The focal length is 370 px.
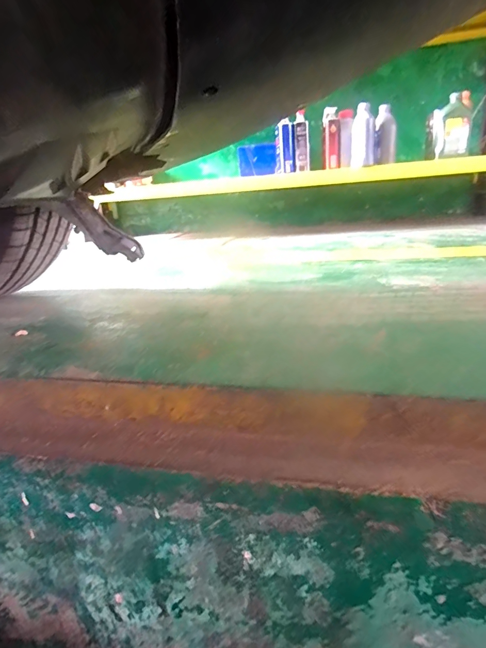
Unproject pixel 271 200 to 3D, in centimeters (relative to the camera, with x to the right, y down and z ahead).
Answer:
(14.5, -62.4, 188.8)

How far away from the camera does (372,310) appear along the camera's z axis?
551 millimetres

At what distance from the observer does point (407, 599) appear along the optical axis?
1.097ft

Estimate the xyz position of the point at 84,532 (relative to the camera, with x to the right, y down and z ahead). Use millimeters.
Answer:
(-173, 228, 409)

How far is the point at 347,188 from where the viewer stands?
177.2 cm

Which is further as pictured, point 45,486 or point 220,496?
point 45,486

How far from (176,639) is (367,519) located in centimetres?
29.5

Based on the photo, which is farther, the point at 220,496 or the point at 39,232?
the point at 39,232

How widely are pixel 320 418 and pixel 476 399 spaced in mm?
136

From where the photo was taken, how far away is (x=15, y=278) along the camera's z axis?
28.14 inches

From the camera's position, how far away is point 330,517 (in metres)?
0.327

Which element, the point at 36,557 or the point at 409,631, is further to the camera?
the point at 36,557

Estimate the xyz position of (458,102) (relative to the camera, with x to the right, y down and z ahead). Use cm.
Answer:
(74.8, -76.7, 129.5)

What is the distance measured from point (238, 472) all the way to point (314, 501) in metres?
0.070

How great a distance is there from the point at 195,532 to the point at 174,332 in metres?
0.258

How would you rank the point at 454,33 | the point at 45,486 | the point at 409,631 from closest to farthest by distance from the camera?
the point at 409,631, the point at 45,486, the point at 454,33

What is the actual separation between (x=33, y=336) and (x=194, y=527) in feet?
1.227

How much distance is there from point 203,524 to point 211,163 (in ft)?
5.834

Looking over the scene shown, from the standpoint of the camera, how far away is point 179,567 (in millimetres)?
390

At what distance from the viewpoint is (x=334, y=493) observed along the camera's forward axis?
12.48 inches

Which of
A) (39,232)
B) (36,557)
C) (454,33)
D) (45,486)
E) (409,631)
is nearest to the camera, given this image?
(409,631)

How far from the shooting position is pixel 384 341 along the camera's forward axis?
444 millimetres

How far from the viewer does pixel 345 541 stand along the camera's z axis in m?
0.333
